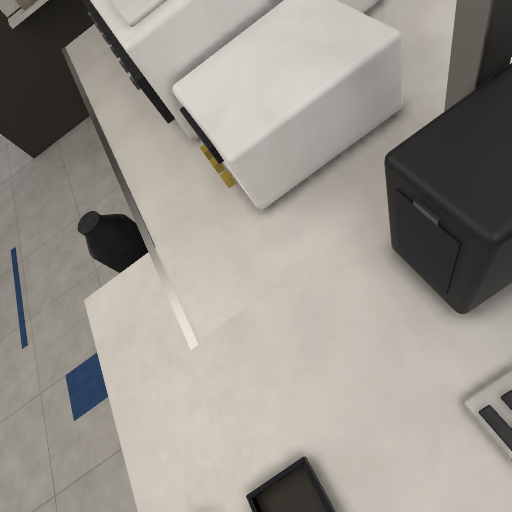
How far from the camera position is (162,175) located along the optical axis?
1.496 metres

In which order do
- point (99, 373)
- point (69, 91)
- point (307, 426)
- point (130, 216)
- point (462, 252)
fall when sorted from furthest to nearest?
point (69, 91), point (130, 216), point (99, 373), point (307, 426), point (462, 252)

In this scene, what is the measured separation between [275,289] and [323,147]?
0.481 meters

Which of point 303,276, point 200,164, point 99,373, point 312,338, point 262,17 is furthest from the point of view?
point 99,373

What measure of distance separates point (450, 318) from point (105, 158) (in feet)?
9.832

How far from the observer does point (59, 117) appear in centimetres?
335.1

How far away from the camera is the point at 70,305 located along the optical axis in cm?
243.4

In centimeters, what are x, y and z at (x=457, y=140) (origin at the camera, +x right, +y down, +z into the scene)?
(35.5, -20.4, 61.7)

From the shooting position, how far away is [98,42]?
2.316 m

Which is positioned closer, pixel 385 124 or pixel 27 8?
pixel 385 124

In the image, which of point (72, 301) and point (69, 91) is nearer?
point (72, 301)

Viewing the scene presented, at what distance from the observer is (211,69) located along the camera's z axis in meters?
1.203

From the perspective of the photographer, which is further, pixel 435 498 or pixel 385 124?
pixel 385 124

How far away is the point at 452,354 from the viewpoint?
0.829 m

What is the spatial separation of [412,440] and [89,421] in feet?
6.033

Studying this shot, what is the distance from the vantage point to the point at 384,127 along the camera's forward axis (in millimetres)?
1180

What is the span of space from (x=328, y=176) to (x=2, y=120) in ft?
10.961

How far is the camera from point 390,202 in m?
0.769

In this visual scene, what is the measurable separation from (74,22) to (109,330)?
2929mm

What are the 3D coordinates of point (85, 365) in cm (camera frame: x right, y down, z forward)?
(-105.1, 67.5, 215.8)

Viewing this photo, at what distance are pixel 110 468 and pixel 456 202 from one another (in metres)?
2.035

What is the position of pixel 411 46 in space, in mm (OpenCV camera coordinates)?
(574, -773, 1292)

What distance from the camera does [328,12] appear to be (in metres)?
1.101
